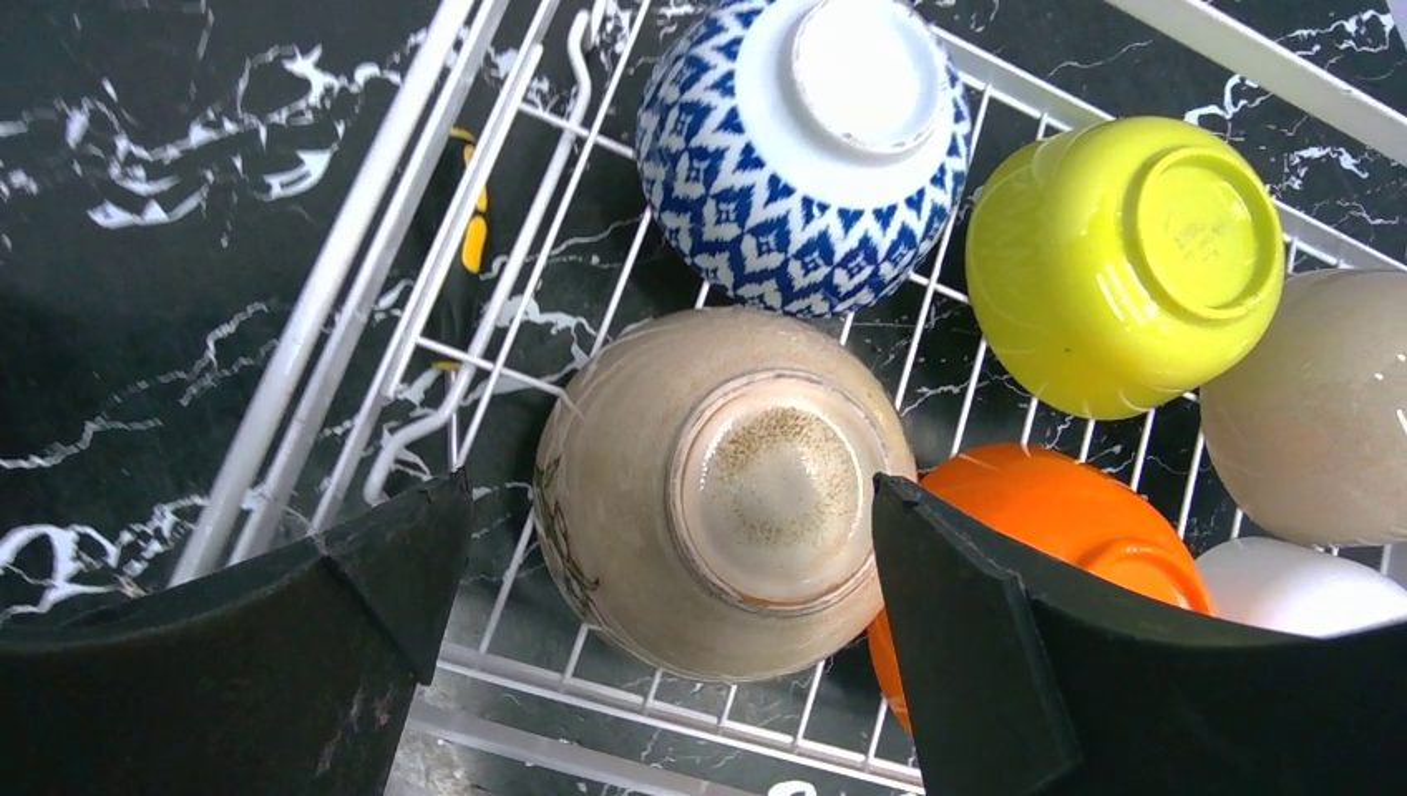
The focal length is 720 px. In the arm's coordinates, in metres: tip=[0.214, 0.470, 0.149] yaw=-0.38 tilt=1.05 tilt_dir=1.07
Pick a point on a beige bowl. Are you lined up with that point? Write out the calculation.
Beige bowl: pixel (730, 490)
Where the gripper would land, going straight down: (651, 494)
Error right in the picture ~ 0.019 m
Error up in the picture ~ 0.001 m
Picture right, in the arm's axes = (cos(yaw), sin(yaw)) = (cos(-0.38), sin(-0.38)) = (0.929, -0.371)
Picture up, in the arm's axes = (-sin(yaw), cos(yaw)) = (0.371, 0.929)
Move = error right * picture right + error up * picture up = 0.019 * (0.929, -0.371) + 0.001 * (0.371, 0.929) = (0.018, -0.006) m
New position = tip + move = (0.214, 0.470) + (0.018, -0.006) = (0.232, 0.464) m
Distance to move = sqrt(0.018**2 + (-0.006)**2) = 0.019 m
Lined up (within 0.02 m)? 0.019 < 0.02, so yes
